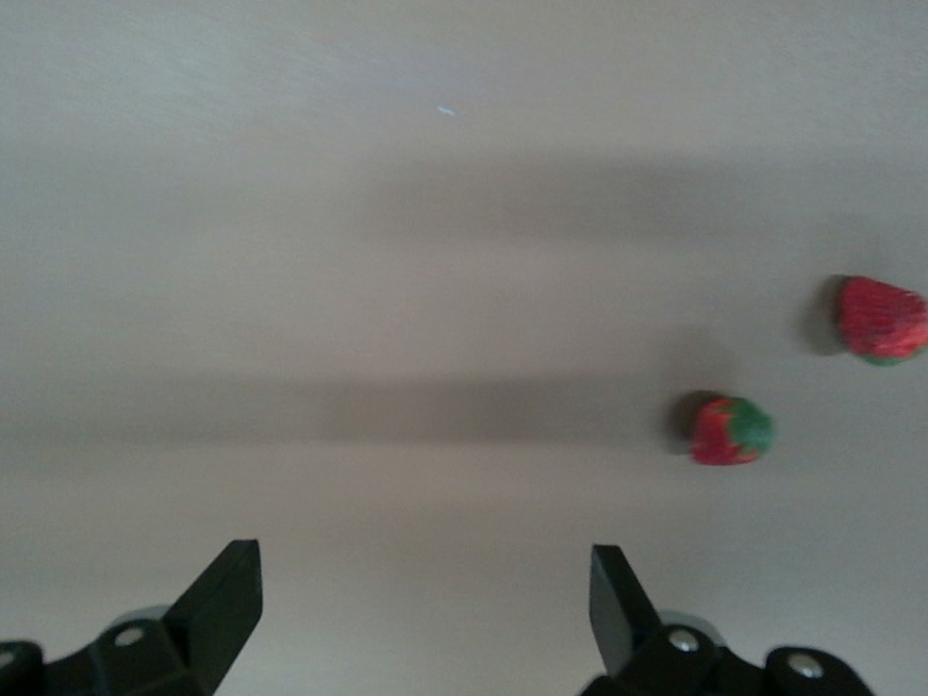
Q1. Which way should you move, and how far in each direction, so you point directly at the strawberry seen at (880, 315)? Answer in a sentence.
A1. In the plane at right angles to the fingers, the tool must move to align with the strawberry seen at (880, 315) by 183 mm to the right and 66 mm up.

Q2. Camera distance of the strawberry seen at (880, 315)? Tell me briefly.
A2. The strawberry seen at (880, 315) sits 231 mm from the camera.

